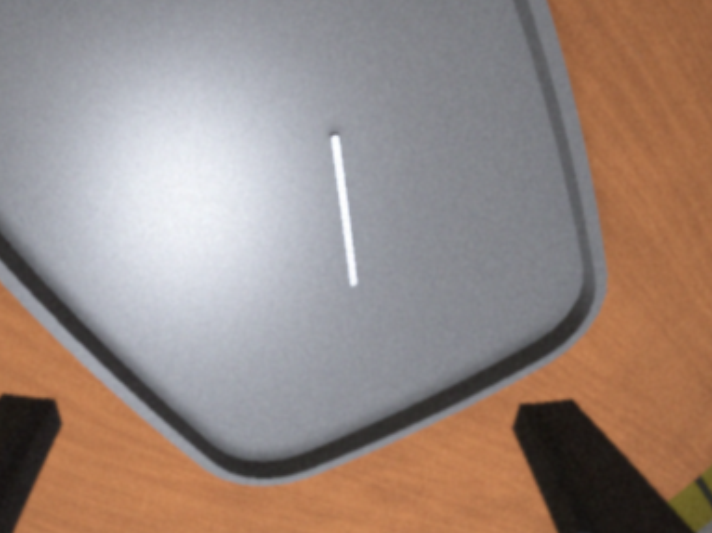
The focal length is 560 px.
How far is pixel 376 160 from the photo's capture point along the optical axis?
0.652 feet

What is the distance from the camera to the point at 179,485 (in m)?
0.294

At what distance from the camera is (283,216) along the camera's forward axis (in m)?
0.203

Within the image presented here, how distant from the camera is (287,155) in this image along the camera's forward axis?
189 mm

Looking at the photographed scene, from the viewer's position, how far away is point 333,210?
8.14 inches

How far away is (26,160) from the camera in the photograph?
16.6cm

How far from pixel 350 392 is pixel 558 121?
0.514ft

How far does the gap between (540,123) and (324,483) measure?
0.235m

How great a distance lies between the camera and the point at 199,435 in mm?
264

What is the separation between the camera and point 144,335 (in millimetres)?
221

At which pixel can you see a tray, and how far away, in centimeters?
(216, 93), 17.0 centimeters

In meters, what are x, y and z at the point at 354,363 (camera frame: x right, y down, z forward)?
(0.000, 0.045, 0.258)

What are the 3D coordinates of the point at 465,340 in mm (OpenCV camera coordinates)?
(53, 36, 267)

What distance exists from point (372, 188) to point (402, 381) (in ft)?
0.364
